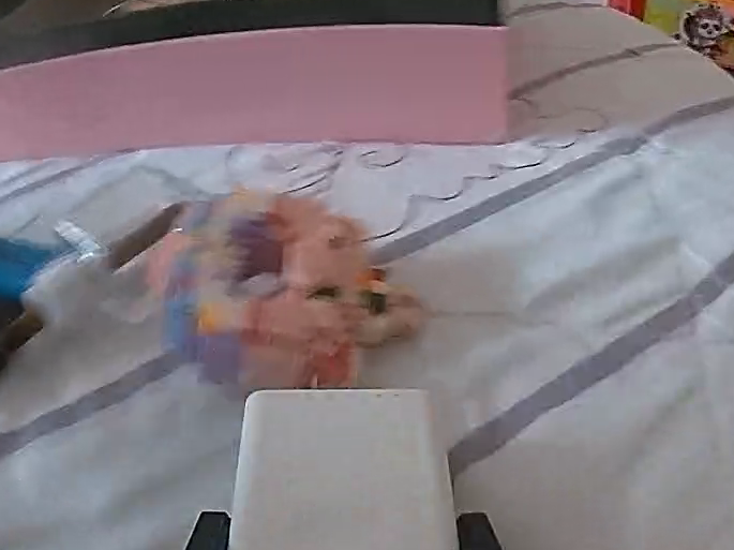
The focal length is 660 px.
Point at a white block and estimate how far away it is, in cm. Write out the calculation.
Pixel: (340, 533)
Edges: (230, 529), (457, 529)
Apparent size = 457 - 230 = 227 px
Real size ≈ 3.6 cm
Depth = focal length · real size / apparent size = 660 · 3.6 / 227 = 10.5 cm
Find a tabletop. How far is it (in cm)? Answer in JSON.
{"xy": [620, 298], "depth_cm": 16.4}
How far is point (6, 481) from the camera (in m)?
0.144
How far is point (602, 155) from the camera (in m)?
0.212
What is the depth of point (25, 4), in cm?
33.3
